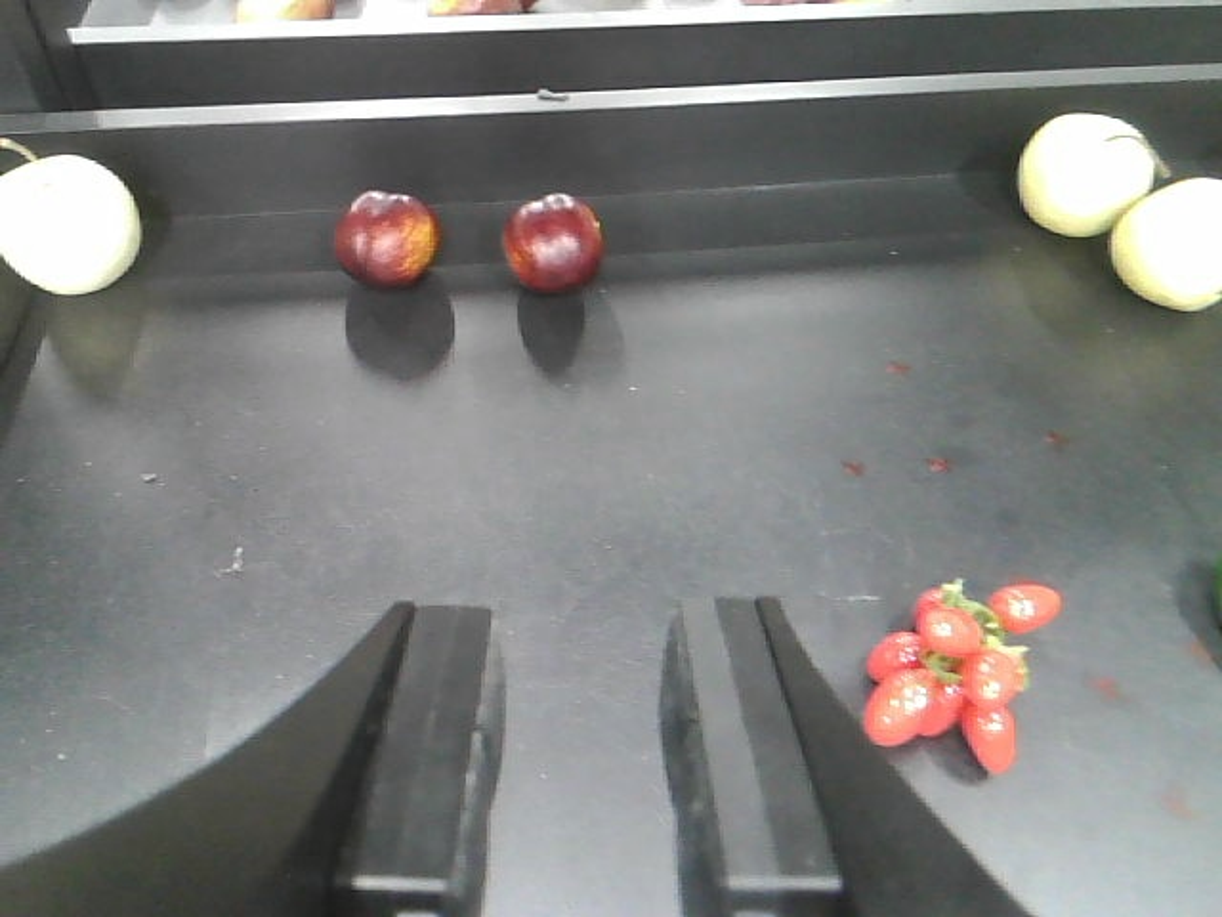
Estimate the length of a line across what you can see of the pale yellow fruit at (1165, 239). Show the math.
Physical size ≈ 7.5 cm
Endpoints: (1165, 188), (1165, 306)
Size in the image = 306 - 188 = 118 px
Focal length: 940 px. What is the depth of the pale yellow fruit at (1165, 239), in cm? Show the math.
Depth = focal length · physical size / size in the image = 940 · 7.5 / 118 = 59.7 cm
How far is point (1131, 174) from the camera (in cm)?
62.4
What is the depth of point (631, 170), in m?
0.695
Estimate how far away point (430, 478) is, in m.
0.512
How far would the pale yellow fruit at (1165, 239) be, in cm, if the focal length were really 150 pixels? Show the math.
Depth = focal length · physical size / size in the image = 150 · 7.5 / 118 = 9.5 cm
